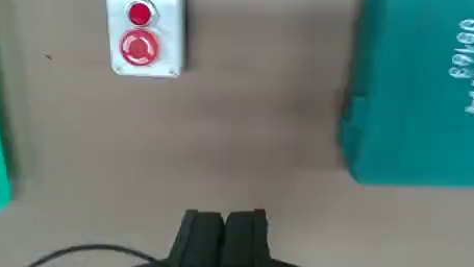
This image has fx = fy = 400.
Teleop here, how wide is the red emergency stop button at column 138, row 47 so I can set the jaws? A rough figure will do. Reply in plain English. From the image, the width of the red emergency stop button at column 138, row 47 is estimated at 4 cm.
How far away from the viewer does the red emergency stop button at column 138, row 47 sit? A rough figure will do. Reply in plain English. The camera sees the red emergency stop button at column 138, row 47 at a depth of 41 cm.
